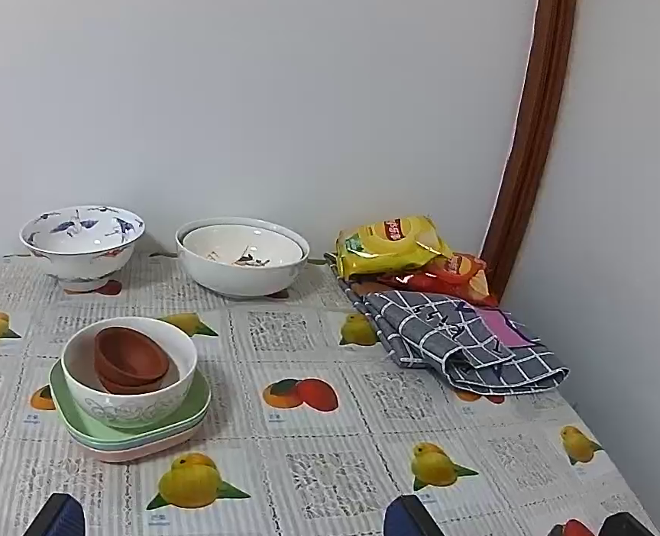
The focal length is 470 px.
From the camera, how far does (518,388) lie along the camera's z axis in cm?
59.0

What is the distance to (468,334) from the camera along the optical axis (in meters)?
0.654

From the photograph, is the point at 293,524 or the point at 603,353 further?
the point at 603,353

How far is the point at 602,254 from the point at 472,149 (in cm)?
30.3

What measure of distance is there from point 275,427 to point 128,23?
0.585 metres

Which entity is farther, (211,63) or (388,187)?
(388,187)

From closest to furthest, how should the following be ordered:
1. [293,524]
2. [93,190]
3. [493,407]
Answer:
[293,524] < [493,407] < [93,190]

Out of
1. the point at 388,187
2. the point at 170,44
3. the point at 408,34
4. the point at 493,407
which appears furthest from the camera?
the point at 388,187

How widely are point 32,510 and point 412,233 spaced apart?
0.647m

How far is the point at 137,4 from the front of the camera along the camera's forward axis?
1.863 feet

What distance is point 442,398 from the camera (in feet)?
1.798

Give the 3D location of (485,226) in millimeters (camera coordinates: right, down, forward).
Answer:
(323, -97, 945)

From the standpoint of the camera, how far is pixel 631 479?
58.6cm

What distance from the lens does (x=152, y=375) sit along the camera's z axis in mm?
399

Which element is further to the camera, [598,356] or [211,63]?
[598,356]

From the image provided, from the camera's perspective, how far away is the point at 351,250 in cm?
74.7

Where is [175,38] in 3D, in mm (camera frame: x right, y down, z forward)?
(-202, -350, 612)

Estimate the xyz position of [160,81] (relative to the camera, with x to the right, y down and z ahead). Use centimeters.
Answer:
(-23.2, -28.9, 63.2)

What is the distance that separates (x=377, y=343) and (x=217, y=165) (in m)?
0.367

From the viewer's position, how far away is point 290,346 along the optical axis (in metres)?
0.574

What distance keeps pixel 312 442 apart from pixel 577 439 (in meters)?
0.375

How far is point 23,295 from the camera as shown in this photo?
0.542 meters

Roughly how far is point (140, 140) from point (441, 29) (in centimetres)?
53.2
